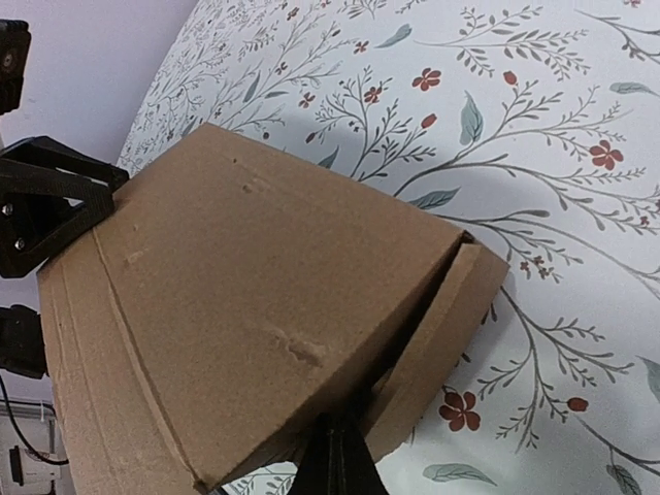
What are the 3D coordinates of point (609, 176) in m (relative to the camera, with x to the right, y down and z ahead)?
(0.113, -0.028, 0.110)

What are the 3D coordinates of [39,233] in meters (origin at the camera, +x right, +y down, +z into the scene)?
(-0.176, -0.007, 0.162)

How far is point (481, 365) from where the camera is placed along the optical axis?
0.128 m

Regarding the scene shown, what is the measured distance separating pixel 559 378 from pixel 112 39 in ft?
2.532

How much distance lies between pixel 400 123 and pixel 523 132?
0.223ft

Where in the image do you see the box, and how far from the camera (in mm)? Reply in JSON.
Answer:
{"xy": [236, 309], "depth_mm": 95}

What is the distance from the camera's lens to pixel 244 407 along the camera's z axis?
0.249 ft

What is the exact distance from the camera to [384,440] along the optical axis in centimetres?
10.8

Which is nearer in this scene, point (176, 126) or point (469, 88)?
point (469, 88)

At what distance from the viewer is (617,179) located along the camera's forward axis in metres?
0.108

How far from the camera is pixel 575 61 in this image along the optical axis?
0.126 metres

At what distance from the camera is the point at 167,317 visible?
0.101 meters

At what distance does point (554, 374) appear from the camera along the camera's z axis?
0.108 meters

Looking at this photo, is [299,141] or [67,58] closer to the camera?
[299,141]

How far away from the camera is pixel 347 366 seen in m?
0.080

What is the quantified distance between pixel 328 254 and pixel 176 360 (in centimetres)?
5.3

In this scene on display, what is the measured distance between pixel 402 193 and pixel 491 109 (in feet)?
0.203

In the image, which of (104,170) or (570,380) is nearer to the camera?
(570,380)
